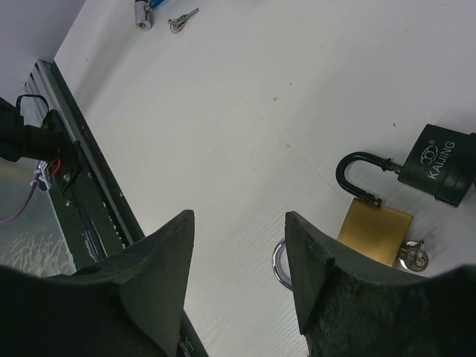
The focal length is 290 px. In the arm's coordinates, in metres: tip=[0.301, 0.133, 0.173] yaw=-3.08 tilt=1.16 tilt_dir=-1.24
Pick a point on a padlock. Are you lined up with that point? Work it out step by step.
Padlock: at (439, 167)
Where the gripper would land if it went straight down: (329, 229)
Gap right in the picture ≈ 0.096 m
Gap up in the picture ≈ 0.044 m
Picture right, in the arm's axes = (cos(yaw), sin(yaw)) = (cos(-3.08), sin(-3.08)) = (-0.998, -0.062)
Picture up, in the arm's axes = (-sin(yaw), cos(yaw)) = (0.062, -0.998)
Move = gap right × picture right + gap up × picture up = 0.096 × (-0.998, -0.062) + 0.044 × (0.062, -0.998) = (-0.093, -0.050) m
New position = tip + move = (0.301, 0.133) + (-0.093, -0.050) = (0.208, 0.083) m
Distance to move = √((-0.093)² + (-0.050)²) = 0.106 m
Lined up (within 0.02 m)? 0.106 ≥ 0.02, so no
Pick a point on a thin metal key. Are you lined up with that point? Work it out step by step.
Thin metal key: at (177, 24)
Where the gripper would land if it went straight down: (329, 229)
Gap right in the picture ≈ -0.209 m
Gap up in the picture ≈ 0.320 m
Picture right, in the arm's axes = (cos(yaw), sin(yaw)) = (cos(-3.08), sin(-3.08)) = (-0.998, -0.062)
Picture up, in the arm's axes = (-sin(yaw), cos(yaw)) = (0.062, -0.998)
Move = gap right × picture right + gap up × picture up = -0.209 × (-0.998, -0.062) + 0.320 × (0.062, -0.998) = (0.228, -0.306) m
New position = tip + move = (0.301, 0.133) + (0.228, -0.306) = (0.529, -0.173) m
Distance to move = √(0.228² + (-0.306)²) = 0.382 m
Lined up (within 0.02 m)? 0.382 ≥ 0.02, so no
